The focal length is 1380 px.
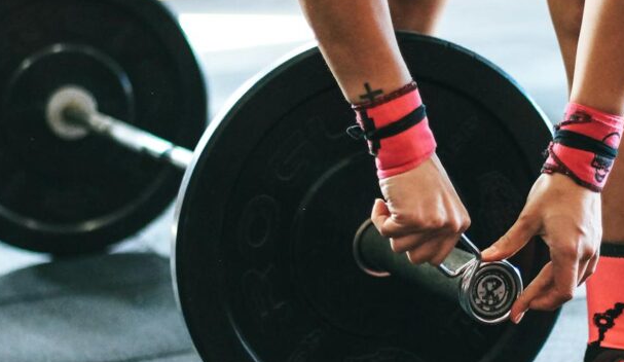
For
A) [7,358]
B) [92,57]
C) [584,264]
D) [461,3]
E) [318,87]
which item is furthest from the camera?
[461,3]

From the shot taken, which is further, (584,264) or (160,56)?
(160,56)

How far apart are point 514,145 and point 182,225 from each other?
0.36 meters

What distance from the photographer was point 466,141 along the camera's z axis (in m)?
1.46

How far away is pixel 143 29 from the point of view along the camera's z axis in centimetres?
239

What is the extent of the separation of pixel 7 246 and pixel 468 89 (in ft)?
4.04

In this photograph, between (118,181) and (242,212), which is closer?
(242,212)

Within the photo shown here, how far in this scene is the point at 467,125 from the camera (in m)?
1.46

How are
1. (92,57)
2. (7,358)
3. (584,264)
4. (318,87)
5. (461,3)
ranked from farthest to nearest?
(461,3)
(92,57)
(7,358)
(318,87)
(584,264)

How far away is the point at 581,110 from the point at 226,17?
4.07 meters

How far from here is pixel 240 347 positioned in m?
1.42

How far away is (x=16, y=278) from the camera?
2355 mm

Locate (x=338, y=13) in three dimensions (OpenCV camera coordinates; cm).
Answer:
(2, -14, 120)

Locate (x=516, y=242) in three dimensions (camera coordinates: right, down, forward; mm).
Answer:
(179, 53, 1193)

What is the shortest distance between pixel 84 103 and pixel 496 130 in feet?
3.49

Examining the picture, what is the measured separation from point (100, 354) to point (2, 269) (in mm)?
521

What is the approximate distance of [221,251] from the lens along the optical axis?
1425mm

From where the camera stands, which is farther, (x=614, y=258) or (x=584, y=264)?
(x=614, y=258)

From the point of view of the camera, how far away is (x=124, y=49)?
7.86 ft

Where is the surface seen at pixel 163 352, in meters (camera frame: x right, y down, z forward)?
(-0.21, 0.24, 1.94)

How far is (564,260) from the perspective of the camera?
1.16 m

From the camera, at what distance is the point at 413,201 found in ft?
3.87

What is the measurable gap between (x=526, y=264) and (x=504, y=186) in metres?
0.09
